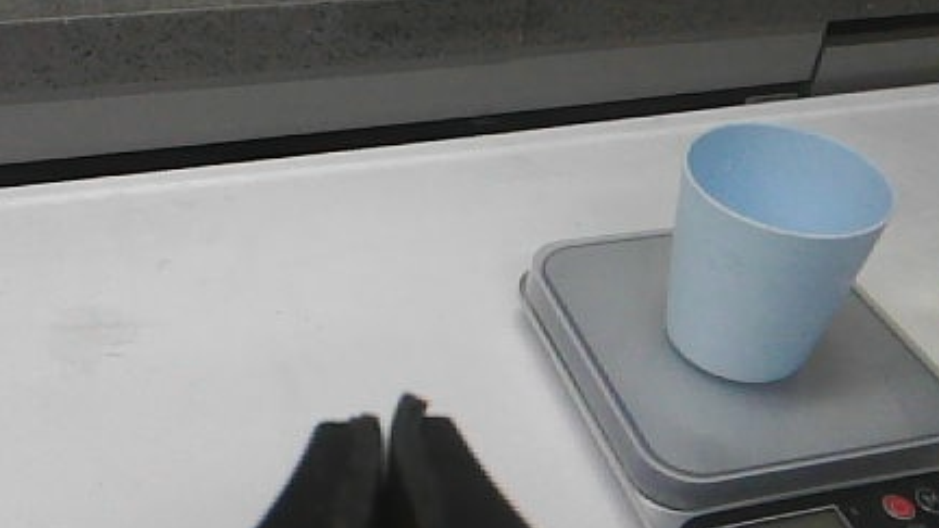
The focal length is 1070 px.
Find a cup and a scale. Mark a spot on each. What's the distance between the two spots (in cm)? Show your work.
Cup: pixel (783, 209), depth ≈ 42.7 cm
Scale: pixel (822, 503), depth ≈ 39.9 cm
Offset in the image plane ≈ 10.9 cm
Depth offset = 42.7 − 39.9 = 2.8 cm
Straight-line distance = √(offset in the image plane² + depth offset²) = √(10.9² + 2.8²) = 11.3 cm
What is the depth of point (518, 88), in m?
0.626
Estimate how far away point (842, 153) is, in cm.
41.1
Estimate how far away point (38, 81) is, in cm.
52.7
